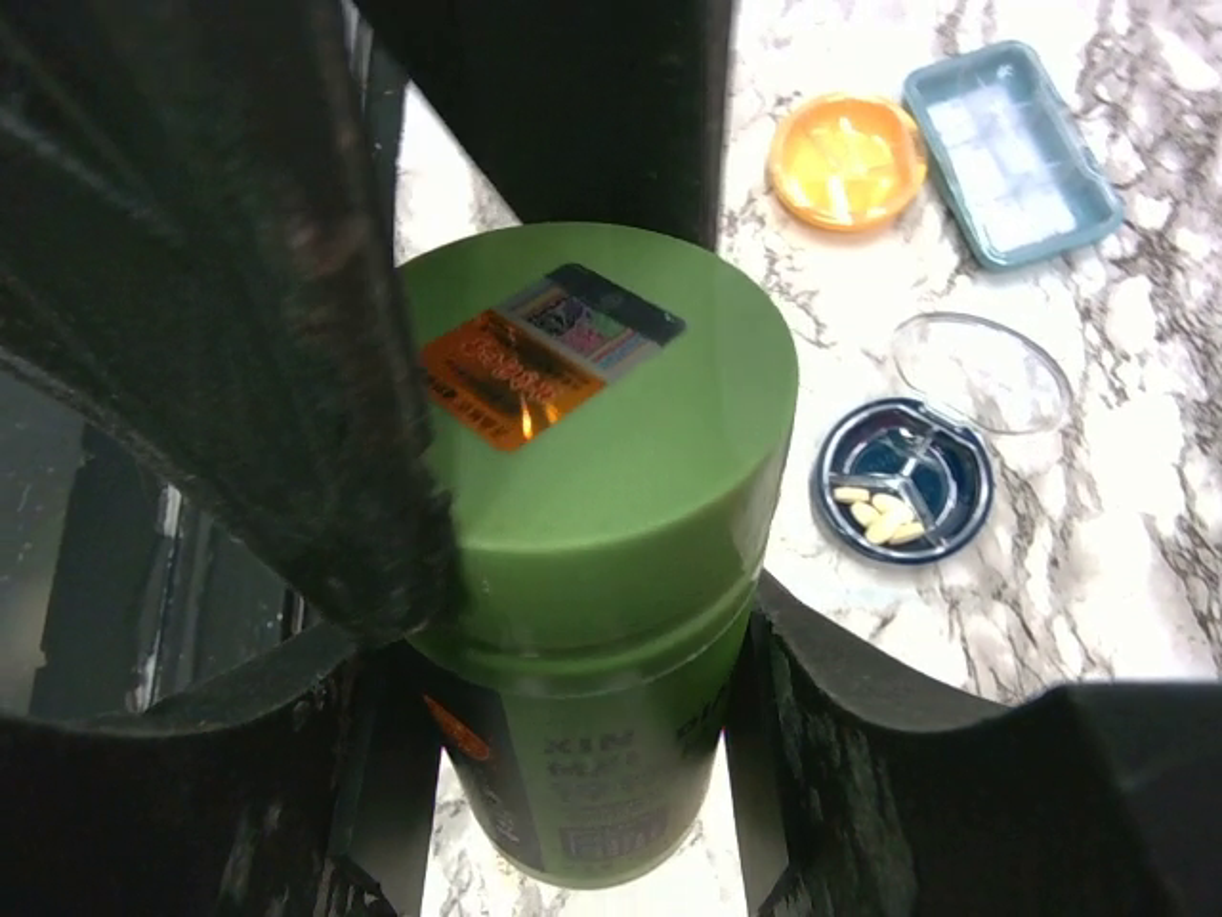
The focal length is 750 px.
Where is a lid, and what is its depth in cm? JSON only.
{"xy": [982, 373], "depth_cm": 34.8}
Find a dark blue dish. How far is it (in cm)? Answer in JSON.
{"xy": [892, 444], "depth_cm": 33.4}
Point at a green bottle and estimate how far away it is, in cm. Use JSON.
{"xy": [613, 371], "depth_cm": 7.4}
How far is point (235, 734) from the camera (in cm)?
6.1
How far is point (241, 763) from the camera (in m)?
0.061
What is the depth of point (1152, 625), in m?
0.312
